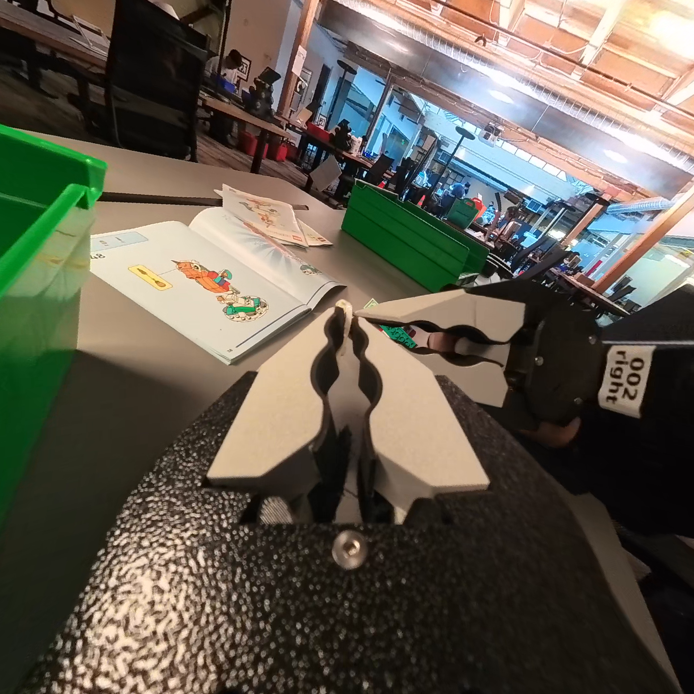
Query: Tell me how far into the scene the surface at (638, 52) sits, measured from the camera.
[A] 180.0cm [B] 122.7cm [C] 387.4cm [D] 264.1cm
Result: [C] 387.4cm
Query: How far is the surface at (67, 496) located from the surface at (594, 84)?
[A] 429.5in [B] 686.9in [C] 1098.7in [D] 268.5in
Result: [D] 268.5in
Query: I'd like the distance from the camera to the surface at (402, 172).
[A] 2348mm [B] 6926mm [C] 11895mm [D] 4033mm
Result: [D] 4033mm
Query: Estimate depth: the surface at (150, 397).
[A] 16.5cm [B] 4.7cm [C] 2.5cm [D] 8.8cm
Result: [A] 16.5cm
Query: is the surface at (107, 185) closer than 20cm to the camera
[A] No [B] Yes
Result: [A] No
